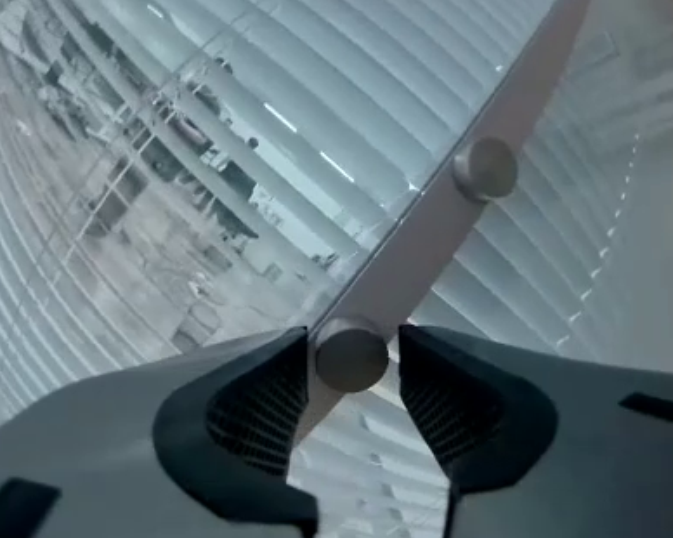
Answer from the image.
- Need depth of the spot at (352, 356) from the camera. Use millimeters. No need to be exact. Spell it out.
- one hundred two millimetres
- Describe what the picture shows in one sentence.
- A gripper with two dark ribbed fingertips is positioned around a round knob on a diagonal bar, with pale slats and a shiny, reflective surface behind it.
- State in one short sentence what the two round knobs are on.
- The two round knobs are on a greyish diagonal bar.
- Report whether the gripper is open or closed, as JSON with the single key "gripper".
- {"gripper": "open"}
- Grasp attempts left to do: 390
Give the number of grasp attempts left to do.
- 390 grasp attempts
